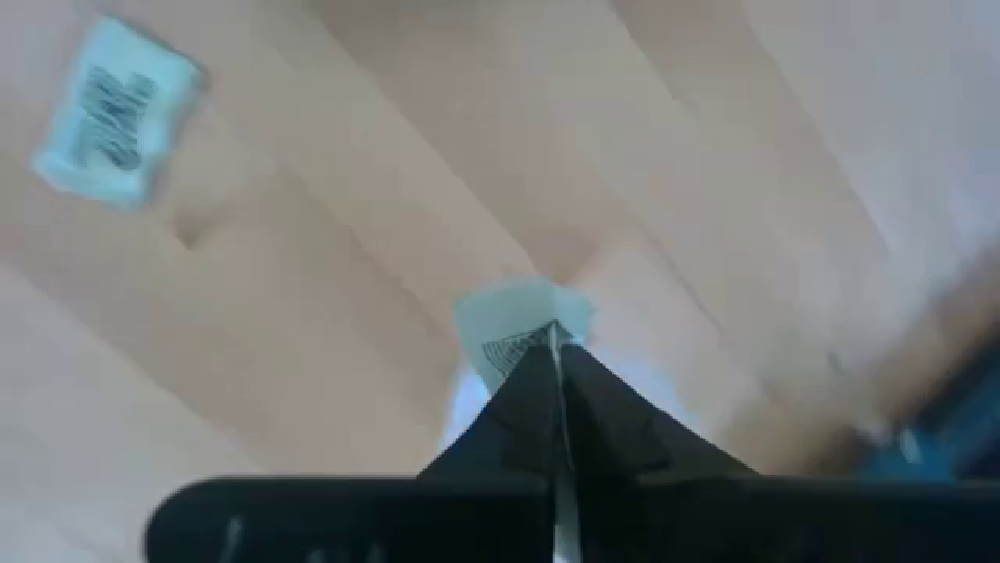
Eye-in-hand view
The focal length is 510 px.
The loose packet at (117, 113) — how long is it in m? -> around 0.062 metres
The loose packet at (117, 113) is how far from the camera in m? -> around 0.175 metres
